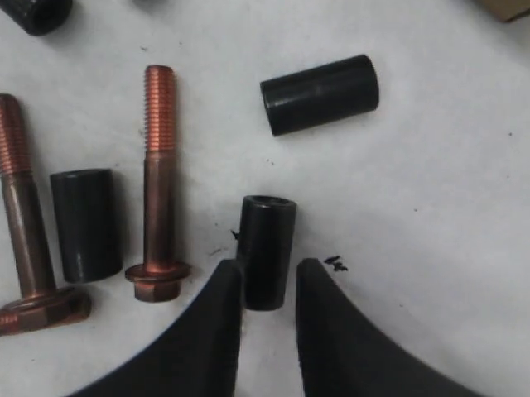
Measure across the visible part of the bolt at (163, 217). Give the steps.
Physical size ≈ 7.1 cm
Endpoints: (155, 302), (176, 83)
Size in the image = √((176 − 155)² + (302 − 83)²) = 220 px
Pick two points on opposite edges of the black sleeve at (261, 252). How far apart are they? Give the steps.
Physical size ≈ 1.7 cm
Endpoints: (236, 249), (290, 257)
Size in the image = √((290 − 236)² + (257 − 249)²) = 55 px
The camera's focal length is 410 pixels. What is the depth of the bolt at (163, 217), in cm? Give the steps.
Distance = focal length × physical size ÷ size in the image = 410 × 7.1 ÷ 220 = 13.2 cm
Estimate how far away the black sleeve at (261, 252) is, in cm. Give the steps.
Distance = focal length × physical size ÷ size in the image = 410 × 1.7 ÷ 55 = 12.7 cm
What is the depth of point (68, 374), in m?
0.148
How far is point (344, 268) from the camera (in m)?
0.147
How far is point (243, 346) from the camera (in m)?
0.149
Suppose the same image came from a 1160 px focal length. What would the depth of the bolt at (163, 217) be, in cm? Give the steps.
Distance = focal length × physical size ÷ size in the image = 1160 × 7.1 ÷ 220 = 37.4 cm
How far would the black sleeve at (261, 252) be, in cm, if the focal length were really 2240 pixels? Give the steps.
Distance = focal length × physical size ÷ size in the image = 2240 × 1.7 ÷ 55 = 69.2 cm
